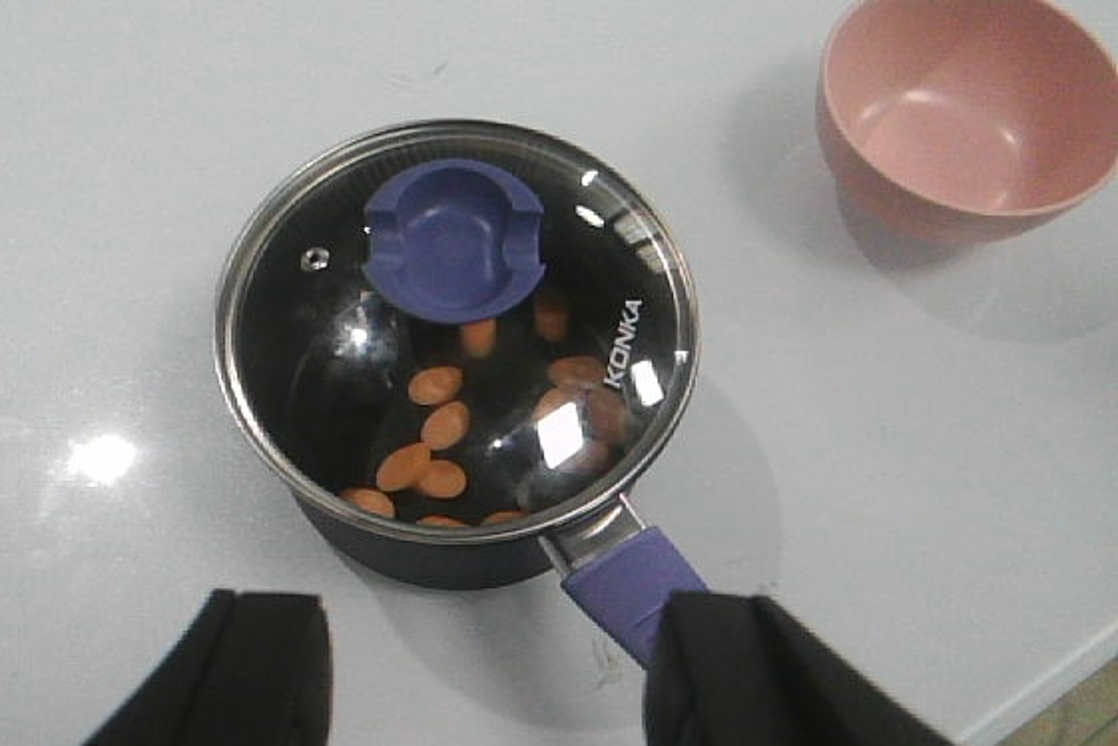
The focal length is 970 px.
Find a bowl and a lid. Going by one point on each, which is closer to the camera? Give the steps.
Bowl: at (965, 110), depth ~ 48.3 cm
Lid: at (461, 314), depth ~ 29.4 cm
Depths: 29.4 < 48.3
Answer: lid
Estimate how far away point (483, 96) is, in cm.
50.4
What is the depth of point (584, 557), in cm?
32.7
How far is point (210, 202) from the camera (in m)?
0.476
